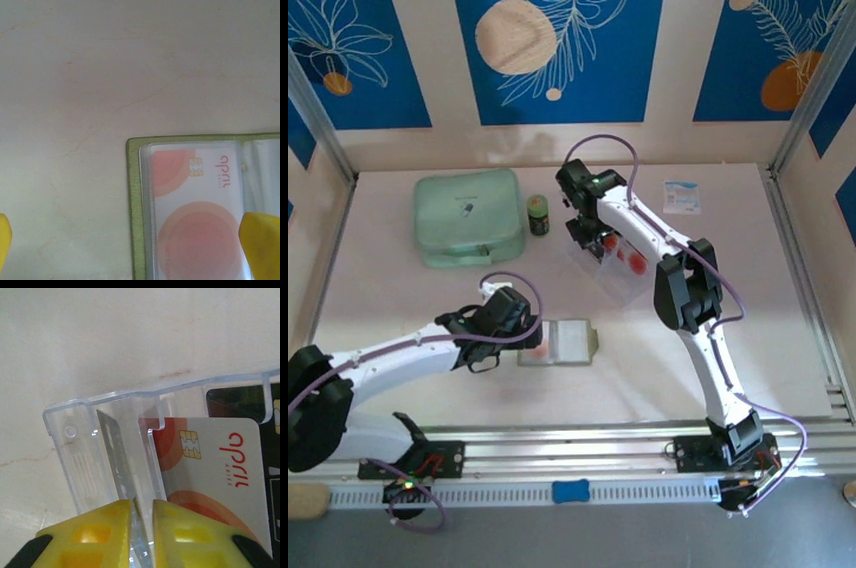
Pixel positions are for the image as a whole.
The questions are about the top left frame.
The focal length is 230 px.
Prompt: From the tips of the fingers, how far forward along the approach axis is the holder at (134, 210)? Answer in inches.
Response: 1.6 inches

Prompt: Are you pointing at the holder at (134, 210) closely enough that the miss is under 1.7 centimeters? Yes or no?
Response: no

